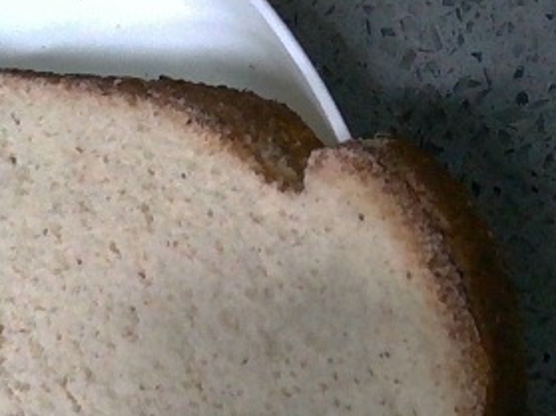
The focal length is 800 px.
Which is at less depth: point 188,359 or point 459,339?
point 459,339
For this image, determine the depth of point 287,62. [inches] Roughly is fine. Leave out the unit.
5
How far off is point 54,239 from whoever took this picture? [inches] Roughly is fine. Leave out the unit.
5
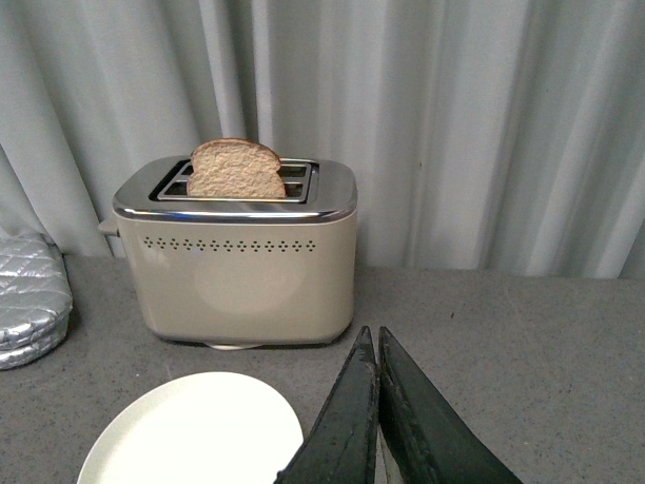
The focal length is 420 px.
Which is at less depth: point 218,144 or point 625,96?
point 218,144
For this image, determine the depth of point 228,371. [inches] Roughly is fine. Leave out the unit.
18
How far off is point 386,137 from whoever took this picture? [inches] Roughly is fine. Leave out the unit.
22
